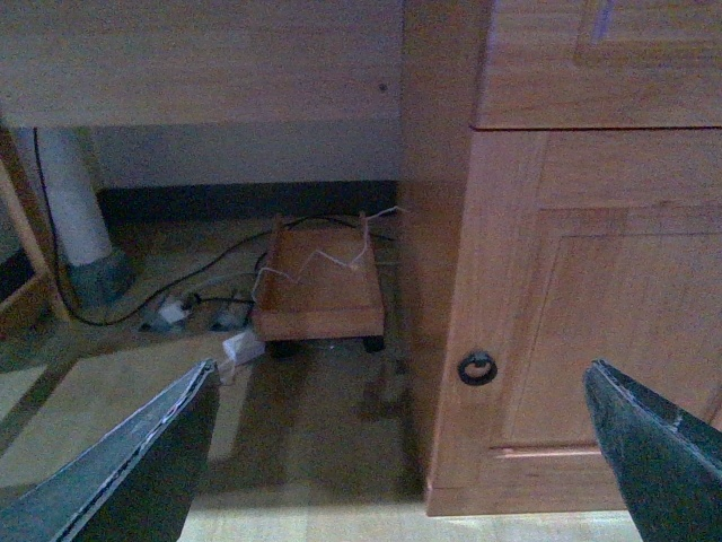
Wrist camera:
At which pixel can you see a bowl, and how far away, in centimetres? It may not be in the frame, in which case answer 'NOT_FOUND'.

NOT_FOUND

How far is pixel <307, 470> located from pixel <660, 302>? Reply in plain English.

approx 54.0 cm

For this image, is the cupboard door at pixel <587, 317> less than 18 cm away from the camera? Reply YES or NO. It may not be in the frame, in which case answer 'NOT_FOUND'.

NO

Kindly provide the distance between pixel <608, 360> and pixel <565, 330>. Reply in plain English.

About 6.9 cm apart.

